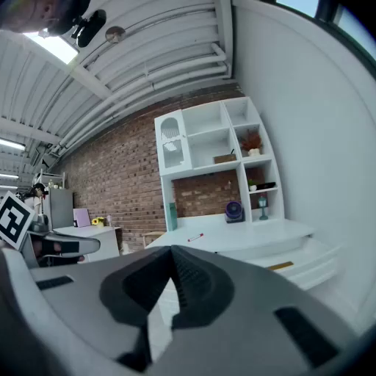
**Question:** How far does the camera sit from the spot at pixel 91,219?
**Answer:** Close to 4.8 feet.

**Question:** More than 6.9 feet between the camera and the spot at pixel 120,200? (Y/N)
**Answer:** N

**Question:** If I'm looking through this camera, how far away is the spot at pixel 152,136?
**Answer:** Depth: 4.5 feet.

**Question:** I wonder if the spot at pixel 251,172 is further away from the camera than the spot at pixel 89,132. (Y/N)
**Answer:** N

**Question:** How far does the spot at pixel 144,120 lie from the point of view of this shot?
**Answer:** About 4.7 feet from the camera.

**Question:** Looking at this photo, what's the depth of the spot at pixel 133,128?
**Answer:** 4.7 feet, roughly.

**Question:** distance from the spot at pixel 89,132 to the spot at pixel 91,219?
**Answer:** Approximately 5.3 feet.

